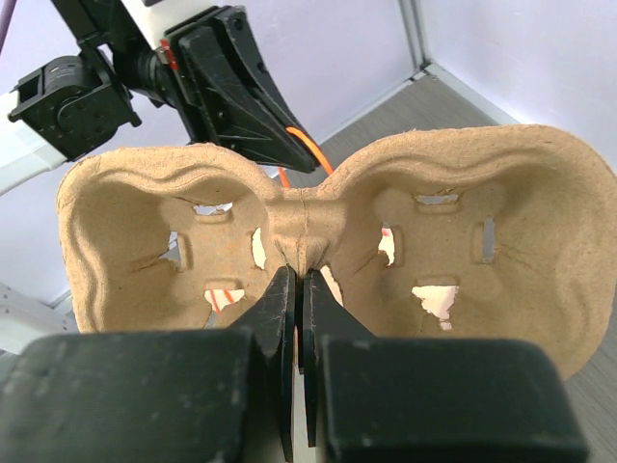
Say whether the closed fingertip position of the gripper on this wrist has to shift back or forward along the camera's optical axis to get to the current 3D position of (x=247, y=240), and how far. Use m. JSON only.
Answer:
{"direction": "forward", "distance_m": 0.023}

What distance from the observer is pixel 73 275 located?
0.157m

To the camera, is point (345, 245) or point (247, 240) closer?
point (345, 245)

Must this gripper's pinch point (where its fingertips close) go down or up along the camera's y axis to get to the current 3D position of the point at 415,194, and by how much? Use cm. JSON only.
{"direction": "up", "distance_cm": 3.2}

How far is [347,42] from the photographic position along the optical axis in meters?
0.710

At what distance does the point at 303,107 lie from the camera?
2.536 ft

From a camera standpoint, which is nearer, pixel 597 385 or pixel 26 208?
pixel 597 385

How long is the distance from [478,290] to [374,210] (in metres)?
0.061

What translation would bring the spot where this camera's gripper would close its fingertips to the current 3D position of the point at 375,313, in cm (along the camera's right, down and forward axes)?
(3.2, 1.8, 1.9)

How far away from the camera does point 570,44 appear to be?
1.452ft

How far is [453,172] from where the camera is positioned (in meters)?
0.124

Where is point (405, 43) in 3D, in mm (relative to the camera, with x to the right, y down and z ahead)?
(193, -380, 761)

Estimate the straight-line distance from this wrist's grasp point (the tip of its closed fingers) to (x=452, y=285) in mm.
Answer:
70

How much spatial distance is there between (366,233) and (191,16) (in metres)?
0.213

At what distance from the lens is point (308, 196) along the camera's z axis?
133 mm

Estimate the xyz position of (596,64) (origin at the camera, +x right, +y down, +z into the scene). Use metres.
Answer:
(0.327, -0.191, 0.427)

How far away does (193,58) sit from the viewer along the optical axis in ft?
0.817

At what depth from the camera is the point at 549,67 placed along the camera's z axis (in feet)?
1.610

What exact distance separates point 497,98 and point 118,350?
2.408ft

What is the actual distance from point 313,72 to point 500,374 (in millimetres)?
766

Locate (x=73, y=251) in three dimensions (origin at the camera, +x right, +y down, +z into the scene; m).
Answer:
(-0.098, 0.008, 0.155)

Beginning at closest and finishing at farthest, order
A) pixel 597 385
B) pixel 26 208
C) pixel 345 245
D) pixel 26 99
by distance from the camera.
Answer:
pixel 345 245
pixel 26 99
pixel 597 385
pixel 26 208

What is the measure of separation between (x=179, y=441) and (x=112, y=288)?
0.154m

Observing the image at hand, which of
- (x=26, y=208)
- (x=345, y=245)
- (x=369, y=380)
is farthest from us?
(x=26, y=208)

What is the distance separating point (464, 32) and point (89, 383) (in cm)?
73.0

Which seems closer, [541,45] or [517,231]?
[517,231]

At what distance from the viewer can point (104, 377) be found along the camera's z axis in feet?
0.105
